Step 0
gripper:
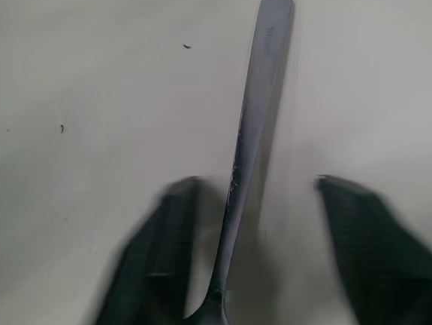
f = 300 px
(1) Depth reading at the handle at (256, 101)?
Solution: approximately 114 mm
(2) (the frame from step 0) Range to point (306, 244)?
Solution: approximately 97 mm
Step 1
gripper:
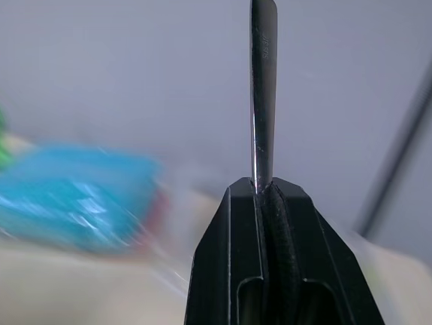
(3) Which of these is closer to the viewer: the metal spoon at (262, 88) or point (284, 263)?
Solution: point (284, 263)
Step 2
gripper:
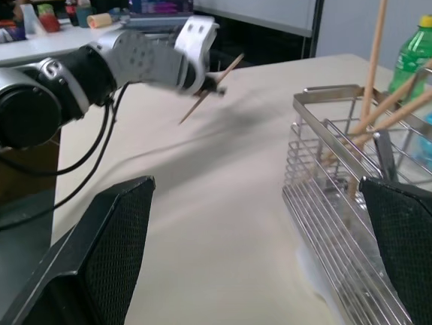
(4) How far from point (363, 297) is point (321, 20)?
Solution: approximately 1080 mm
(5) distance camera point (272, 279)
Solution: approximately 286 mm
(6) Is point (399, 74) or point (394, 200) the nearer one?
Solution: point (394, 200)
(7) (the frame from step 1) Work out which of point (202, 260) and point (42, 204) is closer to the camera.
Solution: point (202, 260)
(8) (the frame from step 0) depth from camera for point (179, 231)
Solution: approximately 72 mm
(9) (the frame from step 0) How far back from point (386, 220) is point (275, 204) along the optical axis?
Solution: approximately 28 mm
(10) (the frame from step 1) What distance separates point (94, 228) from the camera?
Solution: approximately 354 mm
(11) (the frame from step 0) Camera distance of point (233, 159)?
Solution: approximately 107 mm
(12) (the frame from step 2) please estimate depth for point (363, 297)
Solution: approximately 236 mm
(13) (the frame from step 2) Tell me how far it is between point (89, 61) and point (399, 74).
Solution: approximately 524 mm
